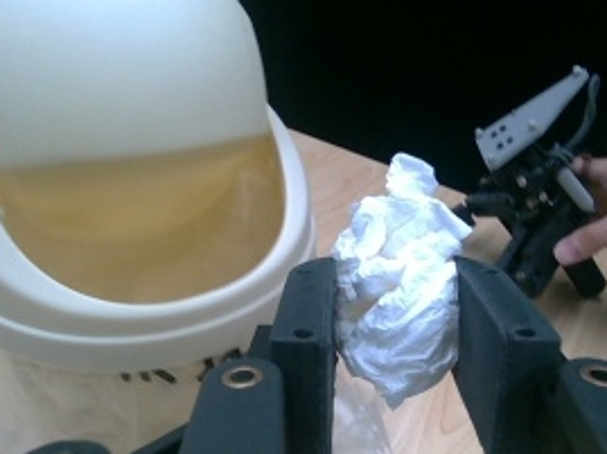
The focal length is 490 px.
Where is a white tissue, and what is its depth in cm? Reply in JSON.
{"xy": [398, 245], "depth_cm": 10.1}
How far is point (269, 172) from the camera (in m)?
0.215
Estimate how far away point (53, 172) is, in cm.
15.1
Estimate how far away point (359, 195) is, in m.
0.515
